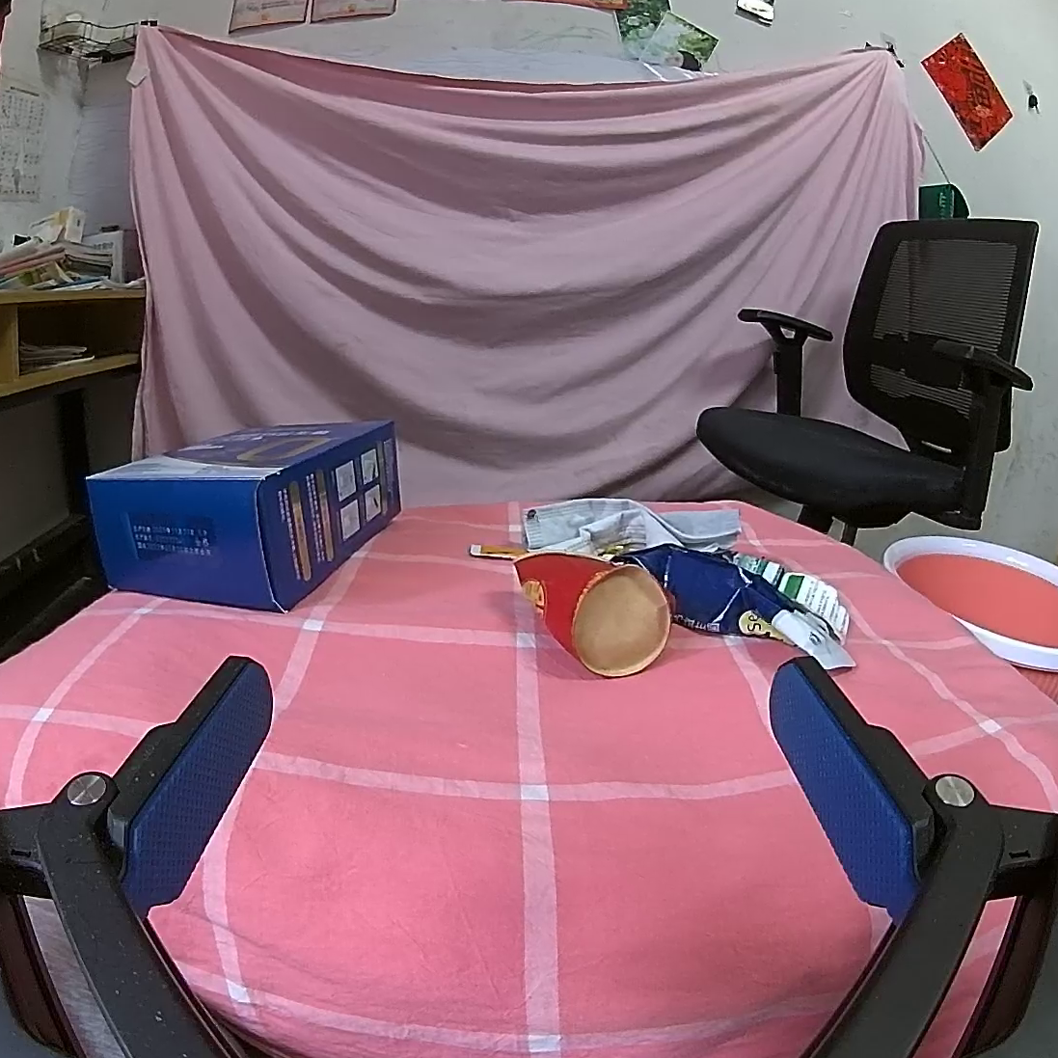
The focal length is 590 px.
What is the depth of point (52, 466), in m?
1.125
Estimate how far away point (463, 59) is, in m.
1.050
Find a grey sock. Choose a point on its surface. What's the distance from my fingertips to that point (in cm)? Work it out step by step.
Where the fingertips would meet: at (513, 647), depth ≈ 13.1 cm
Grey sock: at (597, 523), depth ≈ 41.6 cm
Forward = object depth - fingertip depth = 41.6 - 13.1 = 28.5 cm
Right of the fingertips ≈ 5.9 cm
Down from the fingertips ≈ -1.4 cm
Straight-line distance = sqrt(forward^2 + right^2 + down^2) = sqrt(28.5^2 + 5.9^2 + (-1.4)^2) = 29.1 cm
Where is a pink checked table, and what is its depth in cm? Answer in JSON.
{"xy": [414, 807], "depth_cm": 17.7}
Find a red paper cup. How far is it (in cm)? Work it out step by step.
Pixel: (597, 609)
Edge pixels: (531, 604), (669, 631)
Size in the image = sqrt((669 - 531)^2 + (631 - 604)^2) = 141 px
Real size ≈ 6.7 cm
Depth = focal length * real size / size in the image = 590 * 6.7 / 141 = 28.0 cm
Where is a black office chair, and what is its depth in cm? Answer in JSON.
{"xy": [886, 393], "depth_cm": 106.6}
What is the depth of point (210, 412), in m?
1.107
